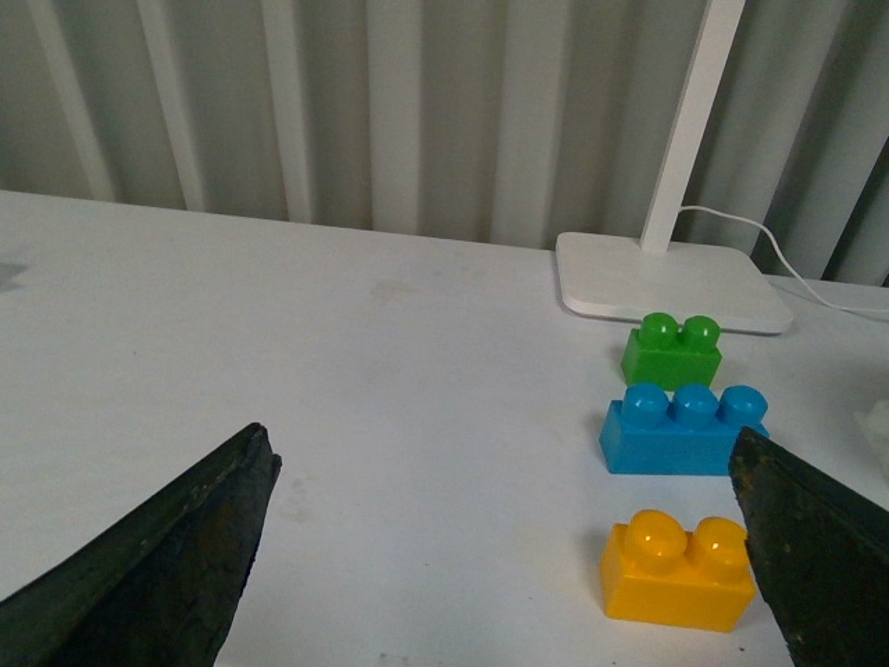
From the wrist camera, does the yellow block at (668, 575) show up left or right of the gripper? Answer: right
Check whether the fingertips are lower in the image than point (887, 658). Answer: no
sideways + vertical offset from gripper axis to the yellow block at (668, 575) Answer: right 3.7 inches, then down 6.1 inches
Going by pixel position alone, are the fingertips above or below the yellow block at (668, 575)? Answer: above
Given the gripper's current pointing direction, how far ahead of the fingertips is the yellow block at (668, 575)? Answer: about 3.5 inches
